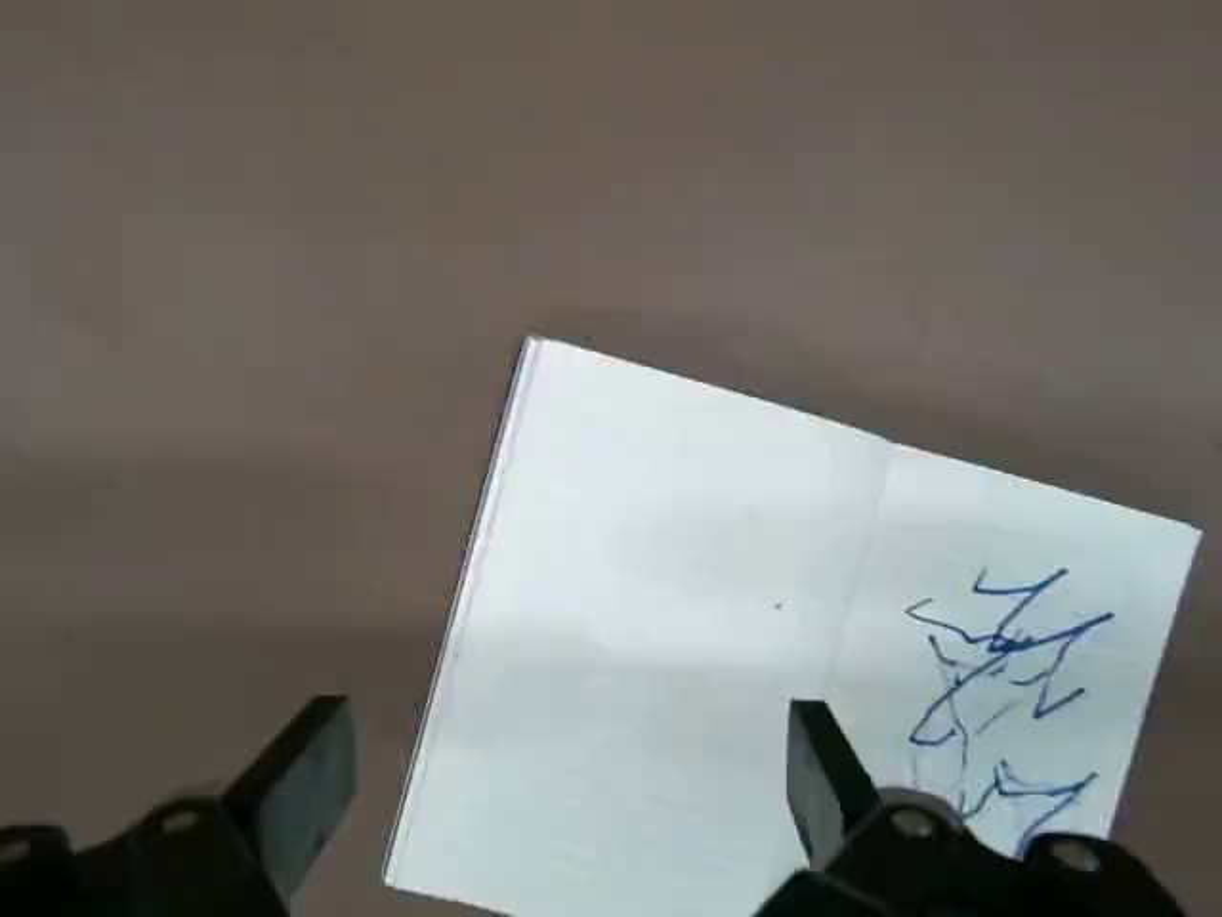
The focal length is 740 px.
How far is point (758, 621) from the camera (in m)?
0.278
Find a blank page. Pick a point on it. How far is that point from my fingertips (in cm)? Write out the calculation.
Where the fingertips would meet: at (575, 709), depth ≈ 15.6 cm
Blank page: at (669, 633), depth ≈ 27.5 cm
Forward = object depth - fingertip depth = 27.5 - 15.6 = 11.9 cm
Right of the fingertips ≈ 2.9 cm
Down from the fingertips ≈ 1.0 cm
Distance = √(forward² + right² + down²) = √(11.9² + 2.9² + 1.0²) = 12.3 cm
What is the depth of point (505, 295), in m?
0.268
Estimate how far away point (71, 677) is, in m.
0.259
